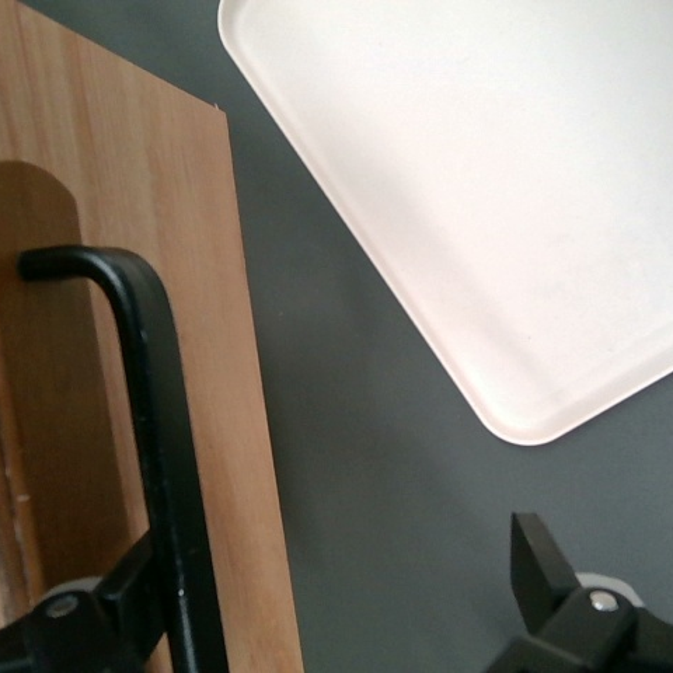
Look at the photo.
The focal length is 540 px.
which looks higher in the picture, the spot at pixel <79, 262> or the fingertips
The spot at pixel <79, 262>.
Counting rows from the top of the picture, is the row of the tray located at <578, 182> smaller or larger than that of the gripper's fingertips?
Smaller.
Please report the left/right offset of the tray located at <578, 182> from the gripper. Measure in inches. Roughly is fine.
5 inches right.
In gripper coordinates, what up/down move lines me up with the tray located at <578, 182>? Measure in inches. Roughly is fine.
5 inches up.
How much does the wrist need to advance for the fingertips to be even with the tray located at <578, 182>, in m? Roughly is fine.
0.20 meters.
